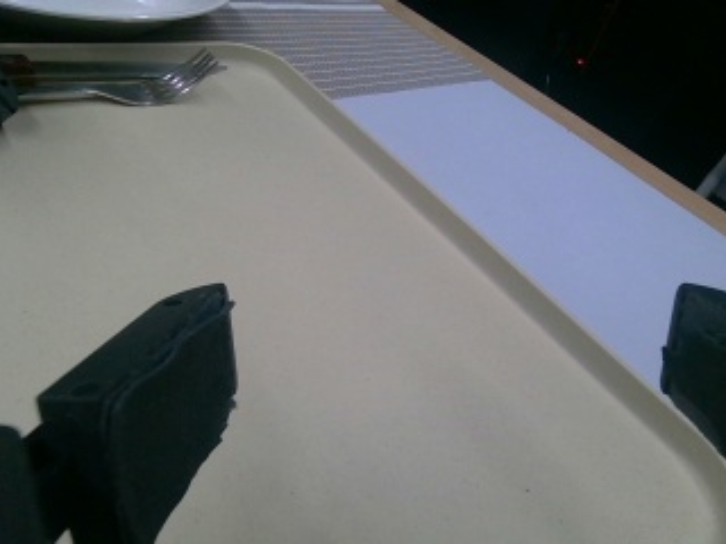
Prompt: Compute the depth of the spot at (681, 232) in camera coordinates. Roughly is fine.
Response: ~326 millimeters

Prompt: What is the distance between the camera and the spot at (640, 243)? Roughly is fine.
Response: ~304 millimeters

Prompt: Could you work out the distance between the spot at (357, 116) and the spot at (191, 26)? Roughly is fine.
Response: ~147 millimeters

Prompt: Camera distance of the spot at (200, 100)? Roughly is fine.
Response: ~298 millimeters

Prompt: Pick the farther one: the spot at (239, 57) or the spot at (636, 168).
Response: The spot at (636, 168)

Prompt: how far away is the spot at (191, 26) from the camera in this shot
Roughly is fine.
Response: ~372 millimeters

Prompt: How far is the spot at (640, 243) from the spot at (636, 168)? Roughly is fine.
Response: ~152 millimeters

